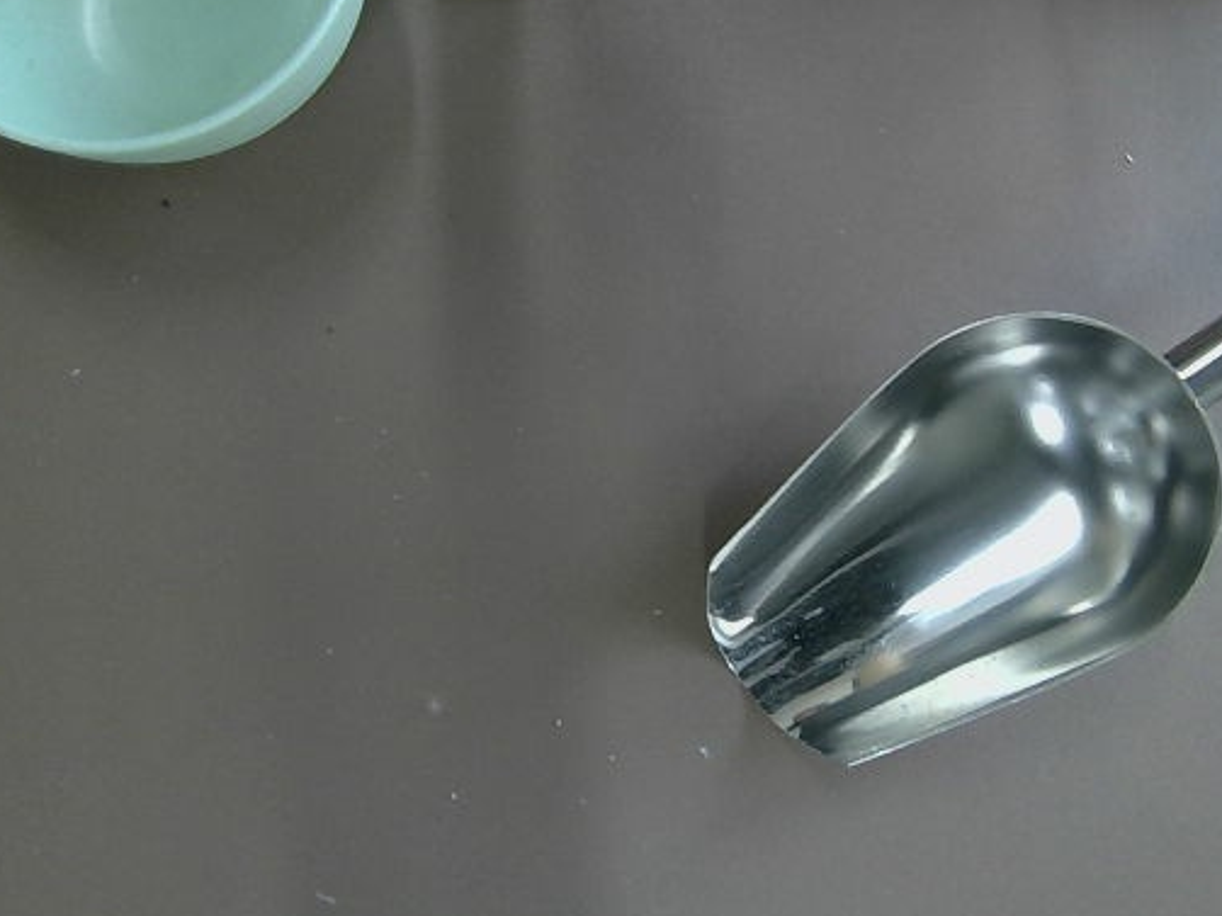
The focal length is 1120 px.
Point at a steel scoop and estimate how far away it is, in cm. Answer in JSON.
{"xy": [1009, 513], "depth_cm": 32.1}
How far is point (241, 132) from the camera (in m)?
0.305
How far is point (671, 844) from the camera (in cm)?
33.2
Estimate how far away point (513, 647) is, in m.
0.337
